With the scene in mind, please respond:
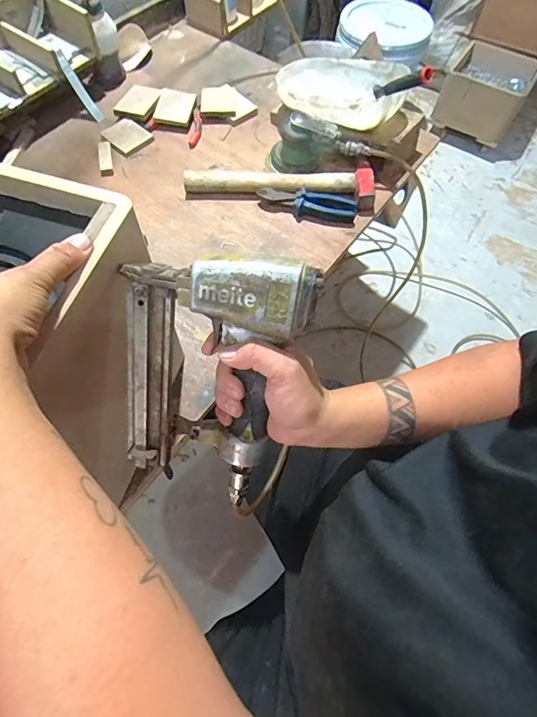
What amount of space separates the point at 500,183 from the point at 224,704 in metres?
1.799

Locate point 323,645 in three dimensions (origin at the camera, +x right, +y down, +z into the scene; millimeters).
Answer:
(42, 218, 298)

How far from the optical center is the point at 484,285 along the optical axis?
128.4cm

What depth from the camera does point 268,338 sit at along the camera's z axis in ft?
1.102

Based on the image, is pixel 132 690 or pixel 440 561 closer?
pixel 132 690

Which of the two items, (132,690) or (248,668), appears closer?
(132,690)

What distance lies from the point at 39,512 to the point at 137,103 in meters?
0.917

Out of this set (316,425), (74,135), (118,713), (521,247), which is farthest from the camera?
(521,247)

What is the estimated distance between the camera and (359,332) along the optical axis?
120.6 cm

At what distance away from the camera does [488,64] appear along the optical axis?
1.483 meters

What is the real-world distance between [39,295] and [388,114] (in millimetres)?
699

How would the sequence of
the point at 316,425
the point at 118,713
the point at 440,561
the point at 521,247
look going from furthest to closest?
the point at 521,247 → the point at 316,425 → the point at 440,561 → the point at 118,713

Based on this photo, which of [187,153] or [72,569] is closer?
[72,569]

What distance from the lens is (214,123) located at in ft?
2.680

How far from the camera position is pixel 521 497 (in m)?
0.238

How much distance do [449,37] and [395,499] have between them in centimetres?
208.1

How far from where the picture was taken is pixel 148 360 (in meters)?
0.366

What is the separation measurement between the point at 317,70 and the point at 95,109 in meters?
0.459

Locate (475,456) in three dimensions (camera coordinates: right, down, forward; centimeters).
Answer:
(15.0, 7.1, 28.9)

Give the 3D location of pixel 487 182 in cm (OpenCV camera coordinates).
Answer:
(82.4, -66.0, 150.9)

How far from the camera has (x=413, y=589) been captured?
27.1 centimetres

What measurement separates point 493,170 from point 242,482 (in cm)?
166.7

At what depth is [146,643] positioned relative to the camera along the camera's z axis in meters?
0.171
